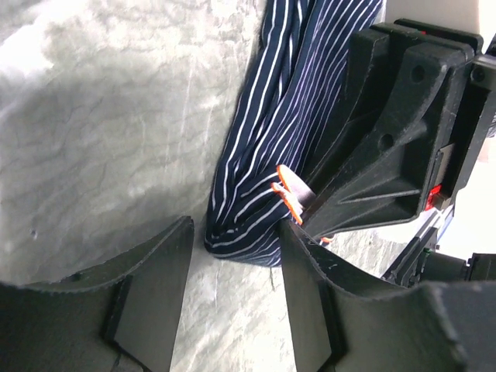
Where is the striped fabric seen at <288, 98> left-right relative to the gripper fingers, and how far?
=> Maybe 3 centimeters to the right.
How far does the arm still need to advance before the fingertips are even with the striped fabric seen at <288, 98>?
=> 7 centimeters or so.
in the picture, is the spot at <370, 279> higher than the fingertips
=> No.
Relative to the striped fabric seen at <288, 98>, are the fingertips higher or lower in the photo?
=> In the photo, the fingertips appear lower than the striped fabric seen at <288, 98>.
